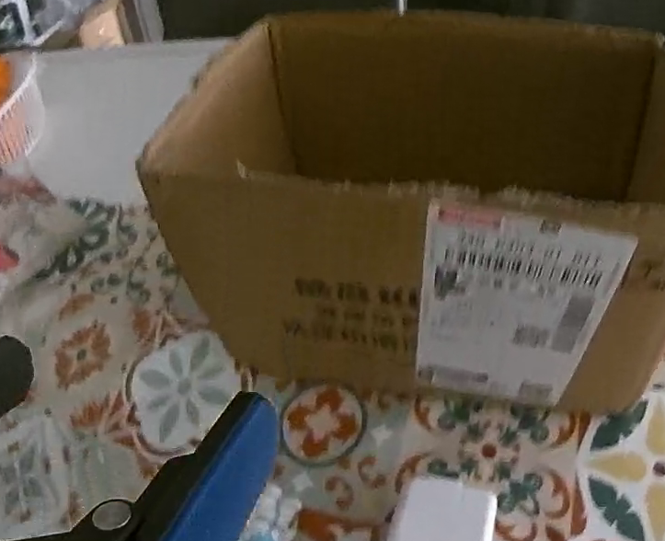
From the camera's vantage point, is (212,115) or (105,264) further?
(105,264)

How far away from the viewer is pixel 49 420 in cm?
34.2

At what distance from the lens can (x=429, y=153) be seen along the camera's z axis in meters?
0.345

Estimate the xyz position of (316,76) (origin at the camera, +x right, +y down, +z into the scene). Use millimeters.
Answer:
(-13, -116, 331)

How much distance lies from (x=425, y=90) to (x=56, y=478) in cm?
33.0

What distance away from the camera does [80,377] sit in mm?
359

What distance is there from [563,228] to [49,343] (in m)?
0.368

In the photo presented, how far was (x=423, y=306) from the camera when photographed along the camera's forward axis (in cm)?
23.2

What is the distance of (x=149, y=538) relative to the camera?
0.077 metres

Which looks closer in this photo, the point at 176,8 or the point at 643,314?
the point at 643,314

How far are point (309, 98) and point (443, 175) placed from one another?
99 mm

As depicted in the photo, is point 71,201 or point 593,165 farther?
point 71,201

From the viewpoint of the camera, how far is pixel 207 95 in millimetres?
278

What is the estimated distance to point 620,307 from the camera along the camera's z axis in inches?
7.81

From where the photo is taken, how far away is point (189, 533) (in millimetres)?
83

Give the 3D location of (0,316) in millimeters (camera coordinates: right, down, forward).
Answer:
(-283, 40, 416)

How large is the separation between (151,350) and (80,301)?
9.4 centimetres
